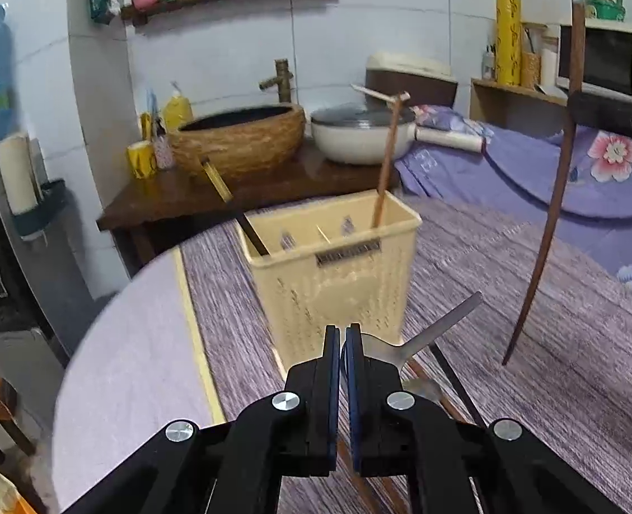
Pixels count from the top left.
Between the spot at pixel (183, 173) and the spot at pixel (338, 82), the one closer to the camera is the spot at pixel (183, 173).
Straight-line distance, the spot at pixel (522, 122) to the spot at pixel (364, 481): 52.8 inches.
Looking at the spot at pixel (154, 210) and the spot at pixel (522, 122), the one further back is the spot at pixel (522, 122).
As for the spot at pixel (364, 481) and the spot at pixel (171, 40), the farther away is the spot at pixel (171, 40).
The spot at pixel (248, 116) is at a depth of 41.1 inches.
